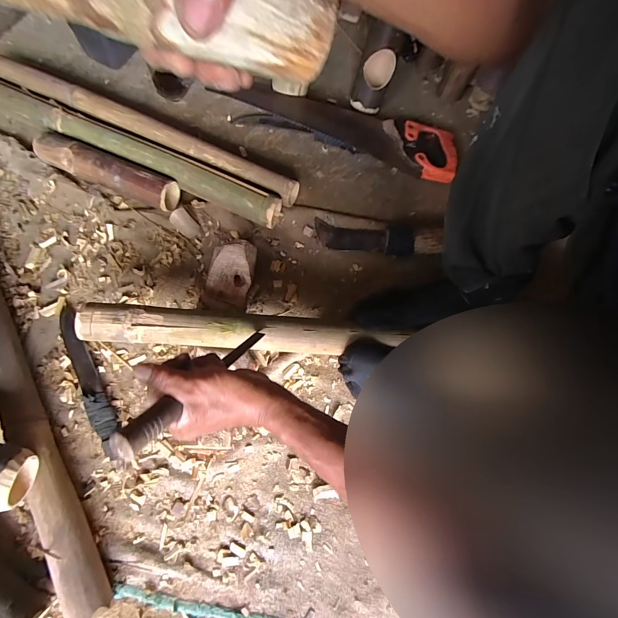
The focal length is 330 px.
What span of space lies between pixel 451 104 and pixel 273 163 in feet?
1.308

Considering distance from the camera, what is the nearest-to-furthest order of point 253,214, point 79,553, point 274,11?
point 274,11 → point 79,553 → point 253,214

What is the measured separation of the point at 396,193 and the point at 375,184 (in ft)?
0.149

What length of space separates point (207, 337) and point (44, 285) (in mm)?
322

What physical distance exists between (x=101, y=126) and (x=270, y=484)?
27.06 inches

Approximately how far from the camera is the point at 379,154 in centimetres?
66.2

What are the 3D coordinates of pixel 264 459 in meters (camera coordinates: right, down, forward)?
(-0.069, 0.230, 0.488)

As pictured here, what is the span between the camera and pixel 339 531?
46.5 cm

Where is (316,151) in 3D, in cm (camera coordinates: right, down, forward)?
(1.1, -32.2, 70.8)

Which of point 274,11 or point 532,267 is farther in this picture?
point 532,267

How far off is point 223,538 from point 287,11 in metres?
0.561

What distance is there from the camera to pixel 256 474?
1.571 ft

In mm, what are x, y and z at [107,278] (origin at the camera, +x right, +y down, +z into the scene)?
(-353, -53, 552)

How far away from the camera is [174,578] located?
1.364 feet

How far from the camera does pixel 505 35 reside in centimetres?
31.3

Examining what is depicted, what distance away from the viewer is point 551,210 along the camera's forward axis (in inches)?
11.40

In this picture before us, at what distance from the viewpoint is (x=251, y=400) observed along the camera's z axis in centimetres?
30.5

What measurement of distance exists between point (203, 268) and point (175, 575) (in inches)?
18.41

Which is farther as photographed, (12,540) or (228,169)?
(228,169)

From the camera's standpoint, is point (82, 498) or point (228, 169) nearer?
point (82, 498)

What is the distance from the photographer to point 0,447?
0.365m

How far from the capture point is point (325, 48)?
0.210 meters

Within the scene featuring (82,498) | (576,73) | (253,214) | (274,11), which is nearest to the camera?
(274,11)
